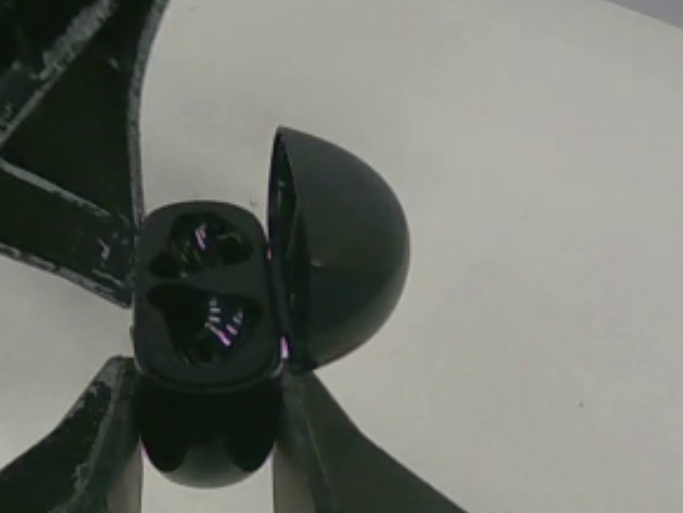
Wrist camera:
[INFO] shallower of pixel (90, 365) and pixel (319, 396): pixel (319, 396)
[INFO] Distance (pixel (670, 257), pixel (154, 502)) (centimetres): 26.0
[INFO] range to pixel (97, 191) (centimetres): 25.6
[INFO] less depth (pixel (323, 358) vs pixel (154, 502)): pixel (323, 358)
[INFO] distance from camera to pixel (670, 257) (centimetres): 43.8
